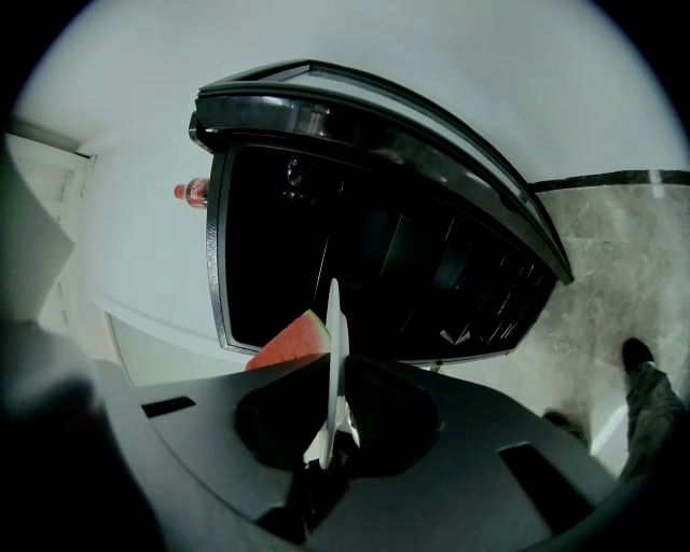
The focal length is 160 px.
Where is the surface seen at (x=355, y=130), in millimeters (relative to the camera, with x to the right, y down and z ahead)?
(11, -144, 129)

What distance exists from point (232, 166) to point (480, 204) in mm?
339

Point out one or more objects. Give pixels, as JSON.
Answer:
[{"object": "plate", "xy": [333, 356]}, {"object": "watermelon", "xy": [291, 340]}]

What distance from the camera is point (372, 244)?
0.55 metres

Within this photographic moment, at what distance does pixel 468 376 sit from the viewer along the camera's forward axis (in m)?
0.72

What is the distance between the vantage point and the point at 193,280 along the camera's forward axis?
0.53 meters

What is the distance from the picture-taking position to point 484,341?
1.580ft

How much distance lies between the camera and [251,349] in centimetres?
28.3

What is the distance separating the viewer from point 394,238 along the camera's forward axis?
549 millimetres

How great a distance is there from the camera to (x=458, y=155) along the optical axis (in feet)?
0.43

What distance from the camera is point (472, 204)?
0.19 m

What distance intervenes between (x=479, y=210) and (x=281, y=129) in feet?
0.94

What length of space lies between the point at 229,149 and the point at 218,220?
0.10 metres

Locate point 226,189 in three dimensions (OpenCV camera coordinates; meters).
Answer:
(-0.153, -0.114, 0.172)

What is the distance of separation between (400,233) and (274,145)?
0.48 meters
